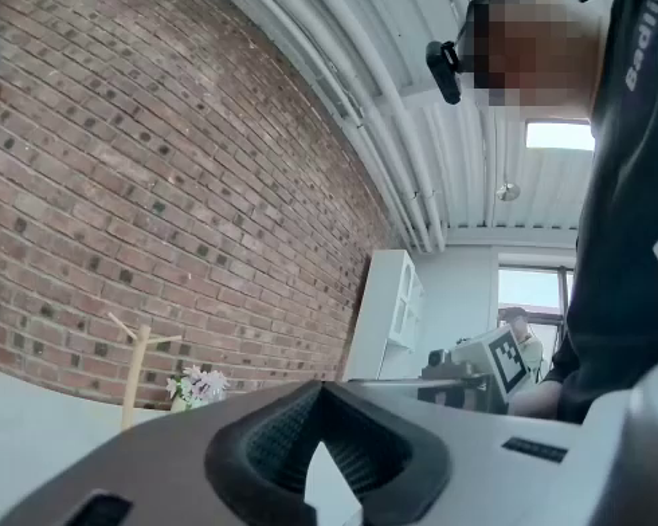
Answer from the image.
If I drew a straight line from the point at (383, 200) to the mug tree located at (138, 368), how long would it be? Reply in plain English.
2.15 meters
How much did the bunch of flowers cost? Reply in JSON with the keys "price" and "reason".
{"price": null, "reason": "The photo doesn't show what the flowers cost."}
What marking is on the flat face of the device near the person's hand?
It has a black and white square marker pattern, like a printed tracking tag.
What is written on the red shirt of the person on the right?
The person's shirt is dark, not red, and the light lettering on it is only partly visible.
